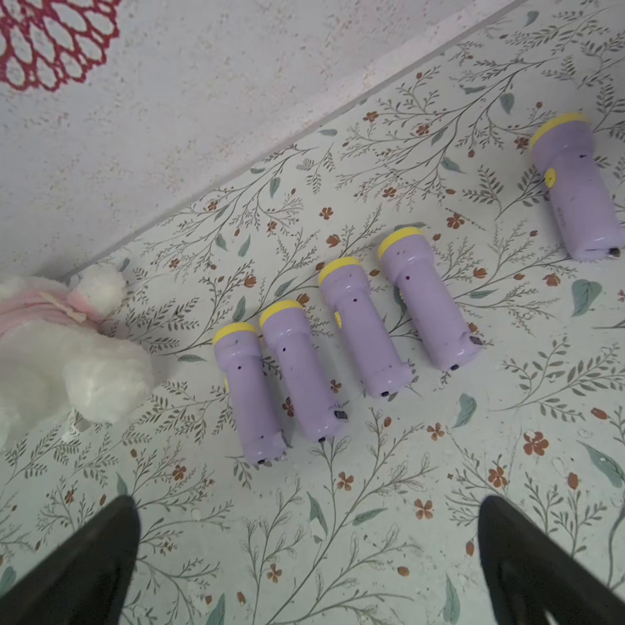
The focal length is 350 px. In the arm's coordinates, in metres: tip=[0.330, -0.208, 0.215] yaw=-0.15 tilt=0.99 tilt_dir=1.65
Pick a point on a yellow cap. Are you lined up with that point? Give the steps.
Yellow cap: pixel (406, 231)
Going straight down, the gripper lands at: (405, 511)
Gap right in the image ≈ 0.032 m
Gap up in the image ≈ 0.205 m
Image right, in the arm's axes = (cos(yaw), sin(yaw)) = (cos(-0.15), sin(-0.15)) = (0.989, -0.149)
Image up, in the arm's axes = (-sin(yaw), cos(yaw)) = (0.149, 0.989)
Move = gap right * image right + gap up * image up = 0.032 * (0.989, -0.149) + 0.205 * (0.149, 0.989) = (0.062, 0.198) m
New position = tip + move = (0.330, -0.208) + (0.062, 0.198) = (0.392, -0.010) m
Length of the move = sqrt(0.062^2 + 0.198^2) = 0.207 m
Lined up (within 0.02 m)? 0.207 >= 0.02, so no
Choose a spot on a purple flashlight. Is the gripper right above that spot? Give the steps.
Purple flashlight: pixel (385, 374)
Going straight down, the gripper lands at: (405, 511)
Gap right in the image ≈ 0.000 m
Gap up in the image ≈ 0.090 m
Image right, in the arm's axes = (cos(yaw), sin(yaw)) = (cos(-0.15), sin(-0.15)) = (0.989, -0.149)
Image up, in the arm's axes = (-sin(yaw), cos(yaw)) = (0.149, 0.989)
Move = gap right * image right + gap up * image up = 0.000 * (0.989, -0.149) + 0.090 * (0.149, 0.989) = (0.013, 0.089) m
New position = tip + move = (0.330, -0.208) + (0.013, 0.089) = (0.343, -0.119) m
Length of the move = sqrt(0.013^2 + 0.089^2) = 0.090 m
Lined up (within 0.02 m)? 0.090 >= 0.02, so no
